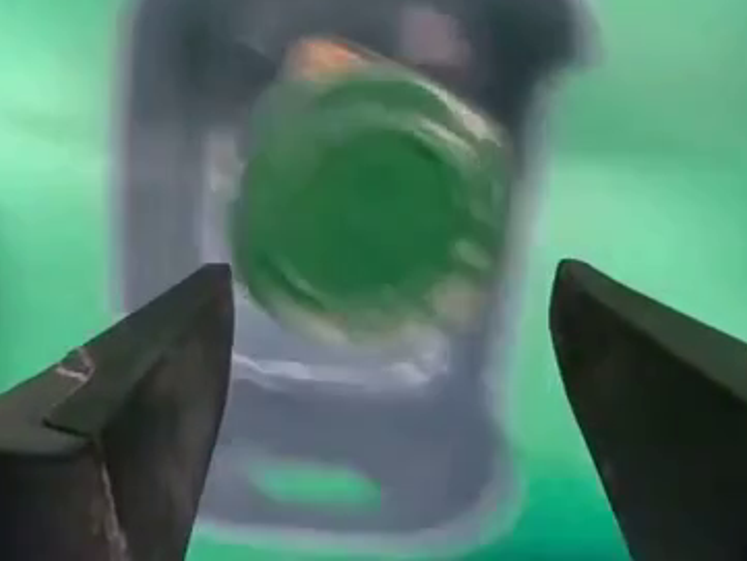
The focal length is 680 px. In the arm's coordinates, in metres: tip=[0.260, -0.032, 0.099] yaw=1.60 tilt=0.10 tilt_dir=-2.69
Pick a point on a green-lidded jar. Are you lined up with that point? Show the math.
Green-lidded jar: pixel (359, 210)
Spot straight below the gripper: (408, 299)
Offset right in the picture ≈ -0.008 m
Offset up in the picture ≈ 0.015 m
Picture right, in the arm's axes = (cos(yaw), sin(yaw)) = (cos(1.60), sin(1.60)) = (-0.029, 1.000)
Picture up, in the arm's axes = (-sin(yaw), cos(yaw)) = (-1.000, -0.029)
Move = offset right · picture right + offset up · picture up = -0.008 · (-0.029, 1.000) + 0.015 · (-1.000, -0.029) = (-0.015, -0.008) m
Goal = tip + move = (0.260, -0.032) + (-0.015, -0.008) = (0.245, -0.040) m
Length of the move = √((-0.015)² + (-0.008)²) = 0.017 m
Lined up (within 0.02 m)? 0.017 < 0.02, so yes
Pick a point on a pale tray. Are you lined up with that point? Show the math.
Pale tray: pixel (166, 127)
Spot straight below the gripper: (408, 299)
Offset right in the picture ≈ -0.058 m
Offset up in the picture ≈ 0.016 m
Picture right, in the arm's axes = (cos(yaw), sin(yaw)) = (cos(1.60), sin(1.60)) = (-0.029, 1.000)
Picture up, in the arm's axes = (-sin(yaw), cos(yaw)) = (-1.000, -0.029)
Move = offset right · picture right + offset up · picture up = -0.058 · (-0.029, 1.000) + 0.016 · (-1.000, -0.029) = (-0.014, -0.058) m
Goal = tip + move = (0.260, -0.032) + (-0.014, -0.058) = (0.246, -0.090) m
Length of the move = √((-0.014)² + (-0.058)²) = 0.060 m
Lined up (within 0.02 m)? 0.060 ≥ 0.02, so no
